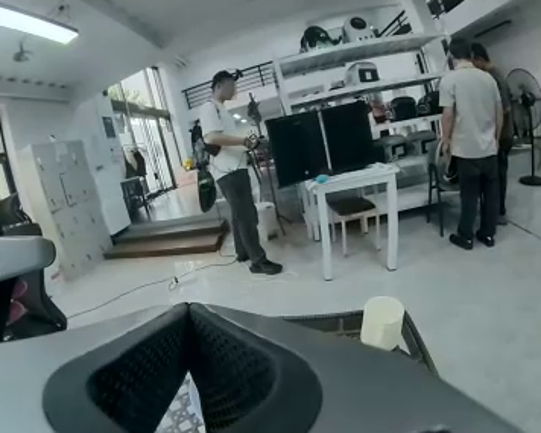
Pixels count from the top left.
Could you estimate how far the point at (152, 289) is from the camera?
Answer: About 193.1 cm
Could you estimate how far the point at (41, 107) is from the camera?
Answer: About 192.7 cm
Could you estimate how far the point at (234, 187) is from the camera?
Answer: About 184.2 cm
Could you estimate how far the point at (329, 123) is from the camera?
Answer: About 159.3 cm
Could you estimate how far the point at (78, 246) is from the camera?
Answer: About 224.2 cm
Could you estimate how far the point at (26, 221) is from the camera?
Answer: About 77.3 cm
